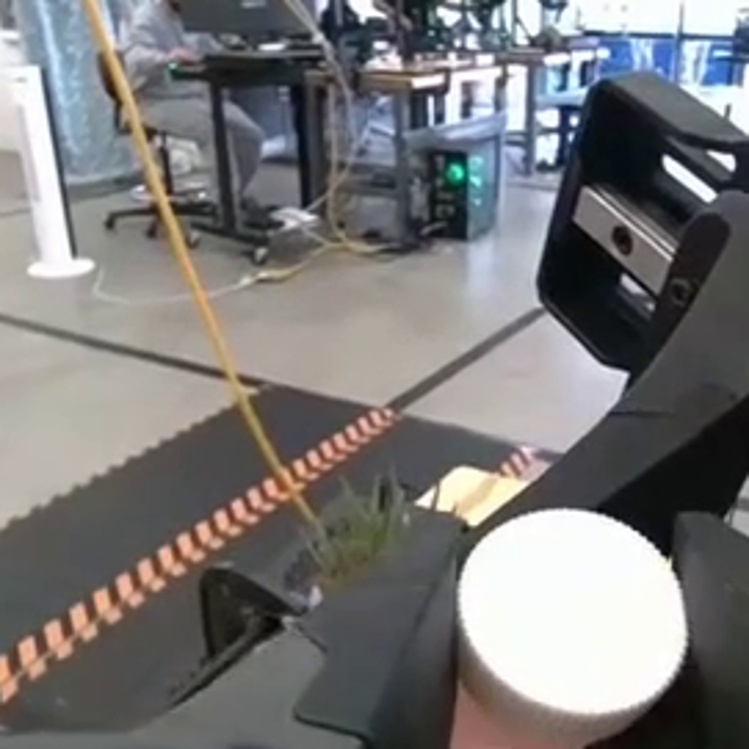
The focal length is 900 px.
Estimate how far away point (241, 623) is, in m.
0.570
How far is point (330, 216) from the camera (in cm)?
438.2
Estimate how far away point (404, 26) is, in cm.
432.1
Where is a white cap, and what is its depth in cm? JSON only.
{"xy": [573, 612], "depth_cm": 9.4}
